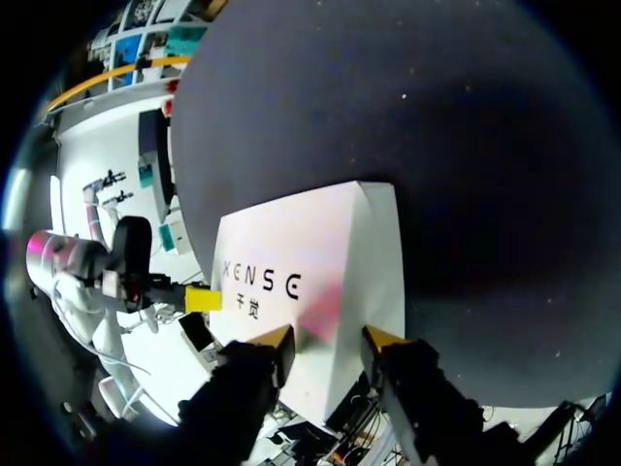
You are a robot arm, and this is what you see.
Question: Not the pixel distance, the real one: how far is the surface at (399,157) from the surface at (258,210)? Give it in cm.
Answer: 12.0

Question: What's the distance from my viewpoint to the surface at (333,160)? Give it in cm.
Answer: 14.9

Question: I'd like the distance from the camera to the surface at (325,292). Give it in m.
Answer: 0.109

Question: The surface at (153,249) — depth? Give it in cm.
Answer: 210.4

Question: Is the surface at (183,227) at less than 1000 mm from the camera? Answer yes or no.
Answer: no

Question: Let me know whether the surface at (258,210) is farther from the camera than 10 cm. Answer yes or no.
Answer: yes

